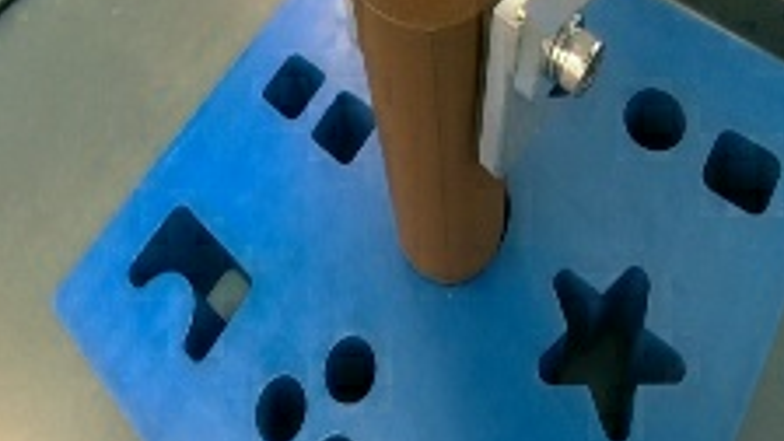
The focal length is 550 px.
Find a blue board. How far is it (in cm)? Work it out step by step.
Pixel: (698, 169)
Edge pixels: (143, 189), (742, 416)
Apparent span = √((742 − 143)² + (416 − 189)²) = 641 px
Actual span ≈ 23.6 cm
Depth = focal length × actual span / apparent span = 550 × 23.6 / 641 = 20.2 cm
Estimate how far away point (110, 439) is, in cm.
24.9
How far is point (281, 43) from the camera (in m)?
0.26
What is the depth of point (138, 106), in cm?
33.0
